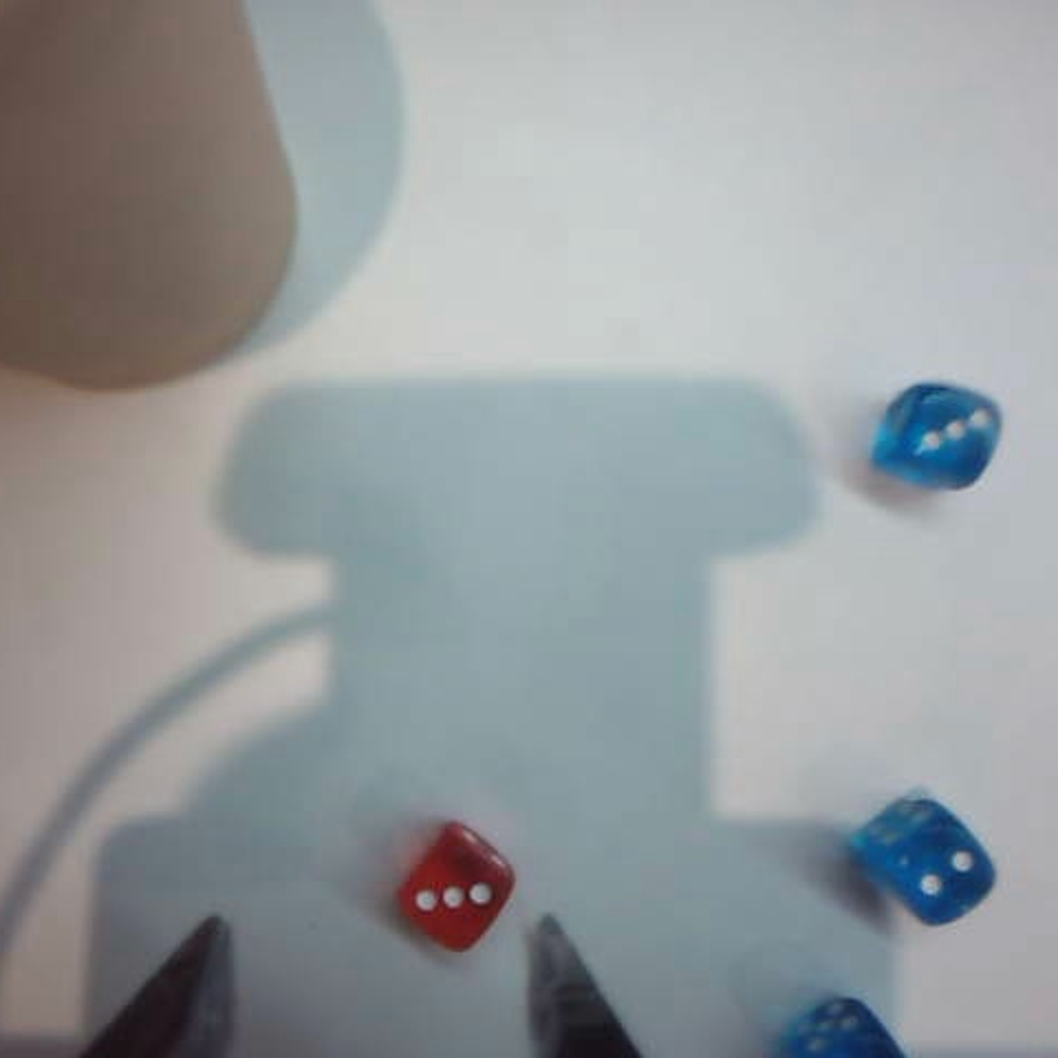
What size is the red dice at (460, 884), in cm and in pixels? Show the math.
Real size ≈ 1.4 cm
Endpoints: (425, 933), (489, 846)
Size in the image = √((489 - 425)² + (933 - 846)²) = 108 px
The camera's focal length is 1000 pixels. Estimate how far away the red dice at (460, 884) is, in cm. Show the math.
Depth = focal length · real size / size in the image = 1000 · 1.4 / 108 = 13.0 cm
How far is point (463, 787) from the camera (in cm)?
14.3
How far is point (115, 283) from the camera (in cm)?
10.5
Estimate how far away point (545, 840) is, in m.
0.14
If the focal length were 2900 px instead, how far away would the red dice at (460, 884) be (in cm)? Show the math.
Depth = focal length · real size / size in the image = 2900 · 1.4 / 108 = 37.6 cm
